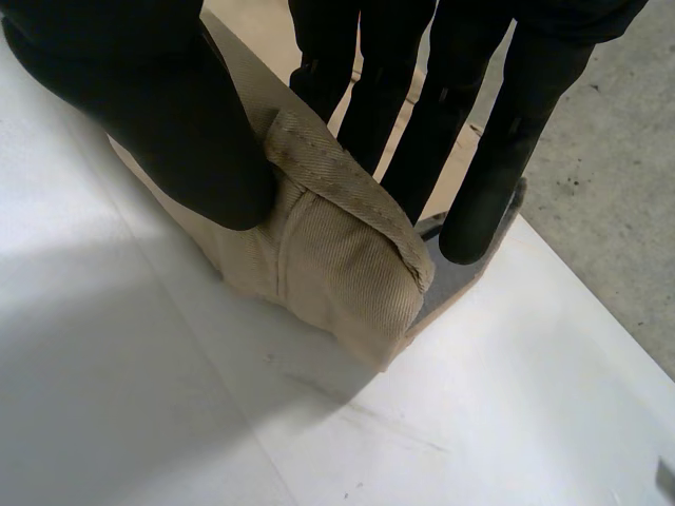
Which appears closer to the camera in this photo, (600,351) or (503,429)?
(503,429)

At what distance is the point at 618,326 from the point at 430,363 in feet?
1.434

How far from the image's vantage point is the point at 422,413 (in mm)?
178

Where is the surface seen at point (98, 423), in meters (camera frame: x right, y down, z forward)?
(-0.059, 0.044, 0.103)

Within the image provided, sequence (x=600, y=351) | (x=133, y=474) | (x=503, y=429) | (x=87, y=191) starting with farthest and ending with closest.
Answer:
1. (x=600, y=351)
2. (x=503, y=429)
3. (x=87, y=191)
4. (x=133, y=474)

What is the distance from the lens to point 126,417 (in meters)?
0.107

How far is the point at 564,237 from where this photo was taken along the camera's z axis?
559 millimetres

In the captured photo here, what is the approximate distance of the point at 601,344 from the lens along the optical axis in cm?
41.4

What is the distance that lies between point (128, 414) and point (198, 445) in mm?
21

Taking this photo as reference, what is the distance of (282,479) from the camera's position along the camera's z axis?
123mm

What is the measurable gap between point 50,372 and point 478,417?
0.594 feet

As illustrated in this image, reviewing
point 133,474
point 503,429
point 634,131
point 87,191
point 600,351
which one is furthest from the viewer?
point 634,131

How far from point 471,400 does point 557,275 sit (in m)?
0.335

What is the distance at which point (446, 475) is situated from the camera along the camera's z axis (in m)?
0.165

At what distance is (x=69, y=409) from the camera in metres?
0.101

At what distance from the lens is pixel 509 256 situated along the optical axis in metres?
0.408

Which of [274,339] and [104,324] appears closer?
[104,324]

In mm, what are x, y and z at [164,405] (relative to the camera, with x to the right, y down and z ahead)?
(-47, 43, 114)

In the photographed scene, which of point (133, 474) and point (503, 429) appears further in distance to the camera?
point (503, 429)

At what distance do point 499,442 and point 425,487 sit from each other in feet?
0.215

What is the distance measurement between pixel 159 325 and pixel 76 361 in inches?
0.98

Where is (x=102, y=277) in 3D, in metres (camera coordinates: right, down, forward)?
(-0.071, 0.009, 0.127)

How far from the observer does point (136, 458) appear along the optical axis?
0.338ft
